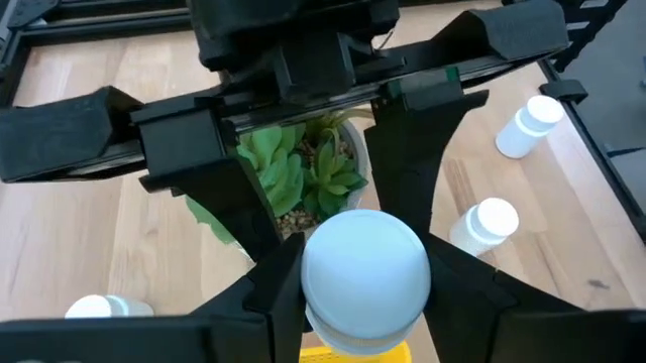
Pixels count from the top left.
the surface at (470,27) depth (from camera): 11 cm
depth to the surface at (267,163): 21 cm
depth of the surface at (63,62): 47 cm
